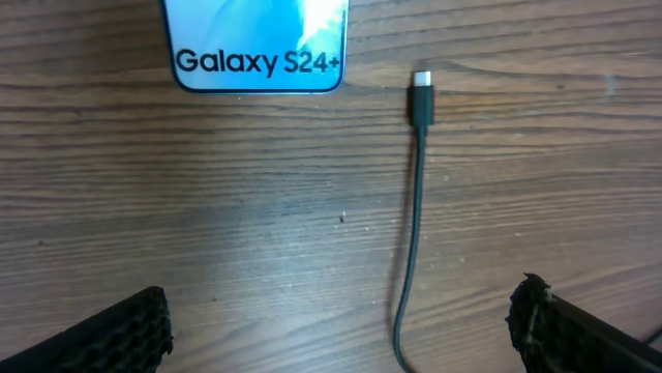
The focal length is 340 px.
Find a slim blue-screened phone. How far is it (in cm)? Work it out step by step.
Pixel: (253, 46)
Edges: (170, 47), (344, 47)
Apparent size = 344 − 170 = 174 px
Physical size ≈ 7.3 cm
Depth = focal length × physical size ÷ apparent size = 340 × 7.3 ÷ 174 = 14.3 cm
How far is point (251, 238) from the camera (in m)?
0.20
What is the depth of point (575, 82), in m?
0.19
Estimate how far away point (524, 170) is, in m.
0.21
